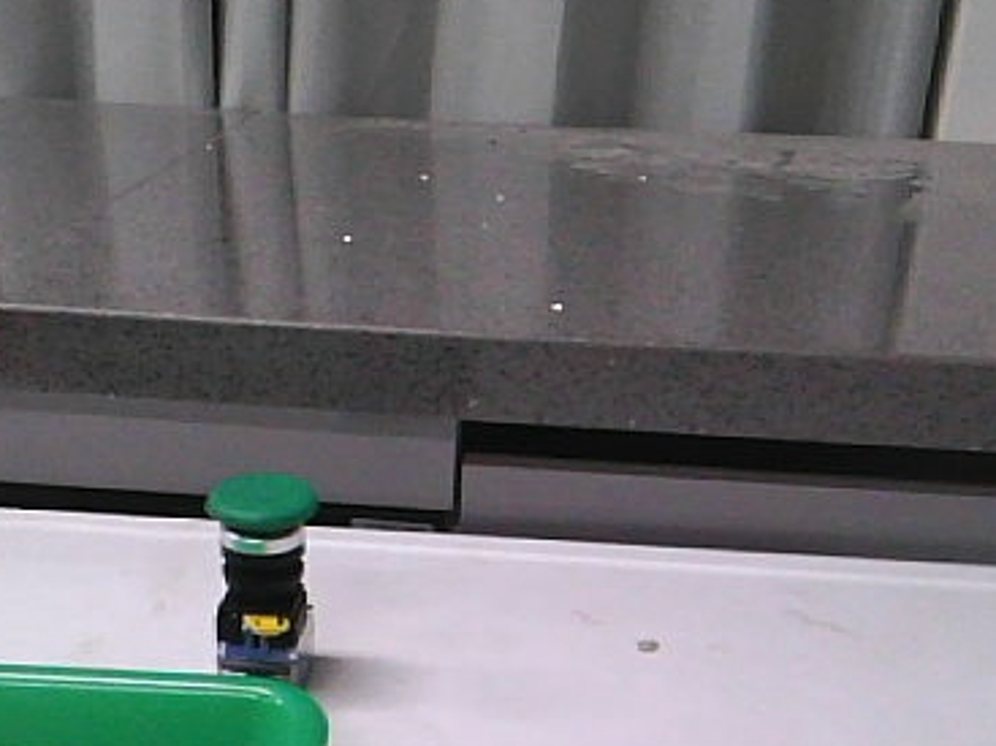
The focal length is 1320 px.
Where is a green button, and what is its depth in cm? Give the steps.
Pixel: (267, 500)
Edge pixels: (207, 504), (318, 504)
Apparent size = 318 - 207 = 111 px
Physical size ~ 3.8 cm
Distance from the camera = focal length * physical size / apparent size = 1320 * 3.8 / 111 = 45.2 cm
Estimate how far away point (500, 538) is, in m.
0.615
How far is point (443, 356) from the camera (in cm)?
58.2
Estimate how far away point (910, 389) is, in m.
0.570
